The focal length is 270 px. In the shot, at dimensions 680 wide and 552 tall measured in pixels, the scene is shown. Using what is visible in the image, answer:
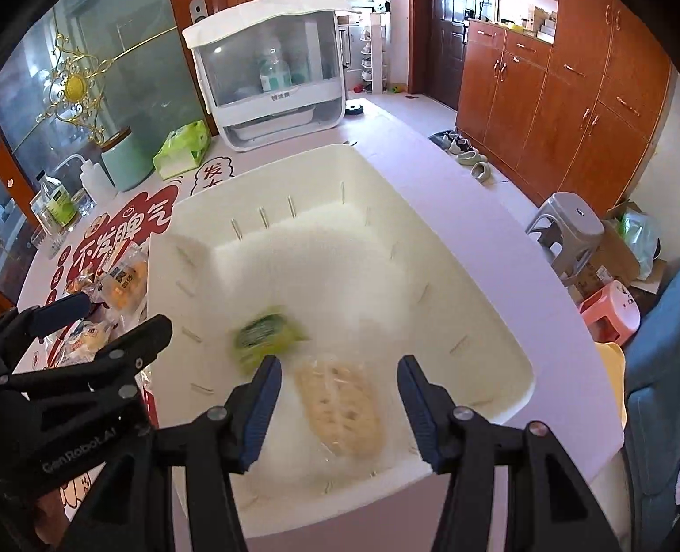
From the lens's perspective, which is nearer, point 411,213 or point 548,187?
point 411,213

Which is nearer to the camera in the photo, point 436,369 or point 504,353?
point 504,353

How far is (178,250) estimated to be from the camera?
283mm

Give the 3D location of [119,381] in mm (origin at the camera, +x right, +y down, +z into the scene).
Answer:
(-82, 37, 69)

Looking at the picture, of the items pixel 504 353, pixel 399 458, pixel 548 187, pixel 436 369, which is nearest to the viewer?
pixel 504 353

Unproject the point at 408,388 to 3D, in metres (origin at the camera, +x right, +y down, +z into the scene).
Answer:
(0.026, 0.043, 0.095)

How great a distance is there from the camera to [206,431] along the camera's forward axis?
0.203ft

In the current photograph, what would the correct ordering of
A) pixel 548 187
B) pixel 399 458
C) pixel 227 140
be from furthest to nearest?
pixel 548 187
pixel 227 140
pixel 399 458

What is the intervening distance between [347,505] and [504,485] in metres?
0.167

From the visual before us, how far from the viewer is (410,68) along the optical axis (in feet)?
7.494

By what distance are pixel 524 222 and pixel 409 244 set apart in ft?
4.932

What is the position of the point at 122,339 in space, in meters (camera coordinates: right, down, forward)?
(-0.097, 0.027, 0.089)

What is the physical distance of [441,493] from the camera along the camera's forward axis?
6.37 inches

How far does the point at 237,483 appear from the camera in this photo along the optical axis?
173 millimetres

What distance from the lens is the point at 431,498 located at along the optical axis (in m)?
0.160

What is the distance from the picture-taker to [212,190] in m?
0.267

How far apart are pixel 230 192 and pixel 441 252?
231 millimetres

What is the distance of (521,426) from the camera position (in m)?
0.184

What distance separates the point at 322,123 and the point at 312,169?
259 millimetres

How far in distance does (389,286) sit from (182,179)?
45.4 centimetres

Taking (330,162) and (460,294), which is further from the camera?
(330,162)

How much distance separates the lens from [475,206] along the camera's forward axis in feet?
1.136

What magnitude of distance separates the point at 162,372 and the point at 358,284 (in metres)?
0.205
